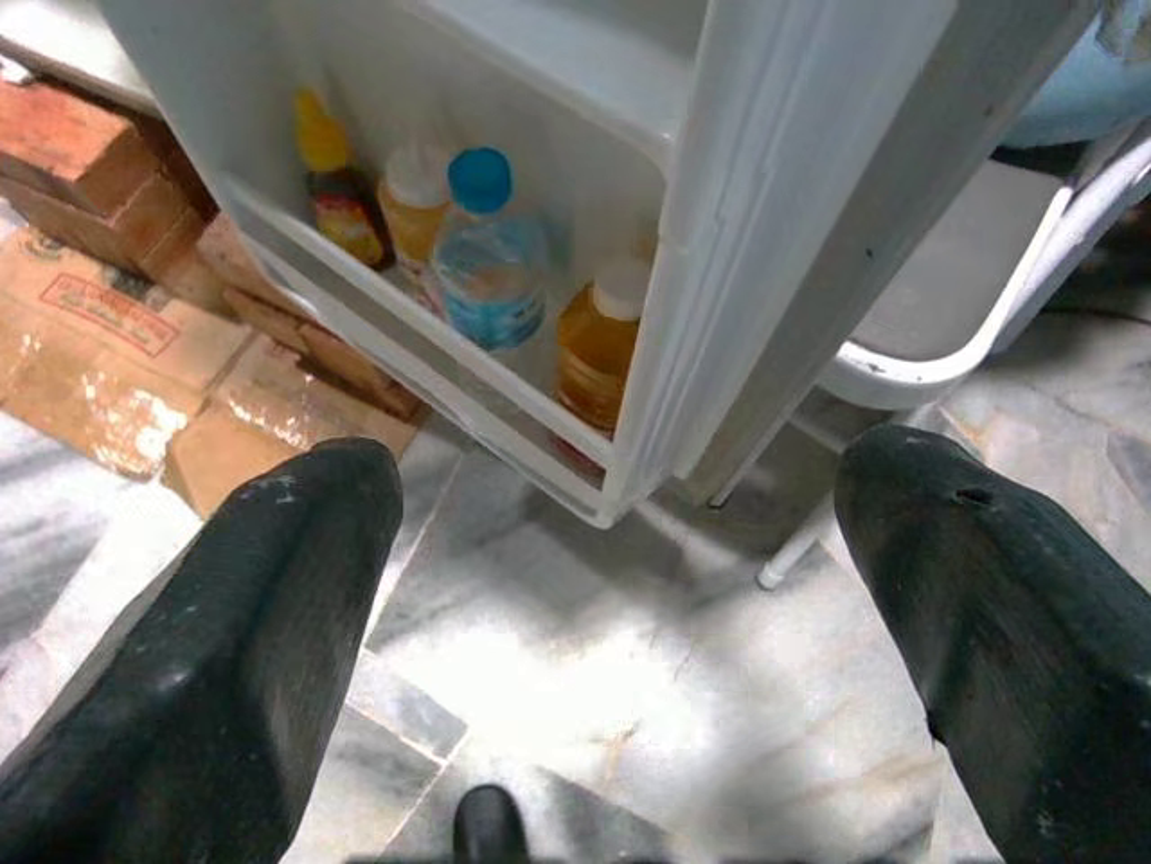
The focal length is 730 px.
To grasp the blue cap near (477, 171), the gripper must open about three centimetres.
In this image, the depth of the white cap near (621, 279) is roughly thirty-eight centimetres.
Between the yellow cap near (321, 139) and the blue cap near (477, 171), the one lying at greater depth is the yellow cap.
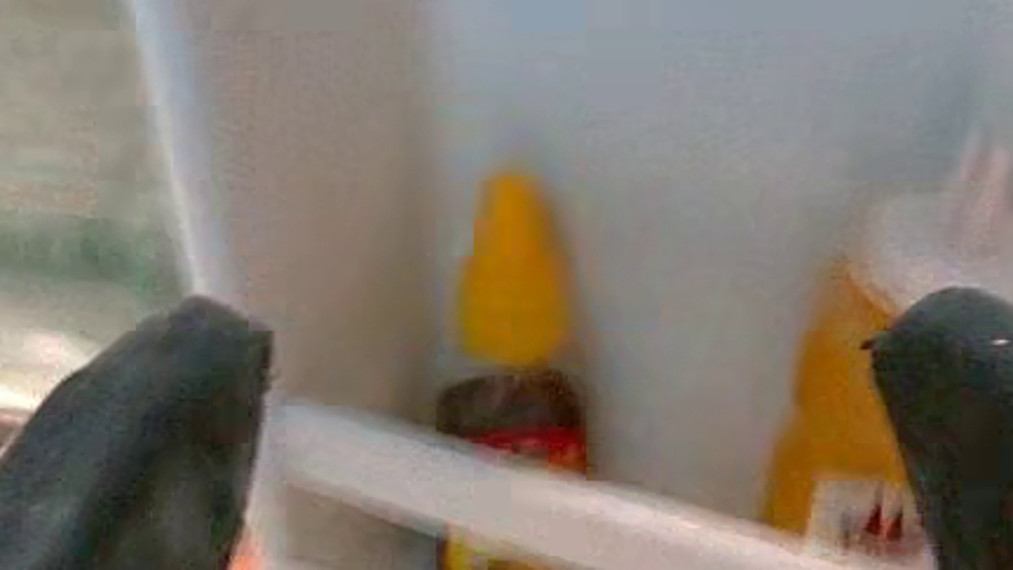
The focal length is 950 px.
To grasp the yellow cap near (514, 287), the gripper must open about three centimetres.
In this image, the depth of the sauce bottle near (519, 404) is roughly twenty-seven centimetres.
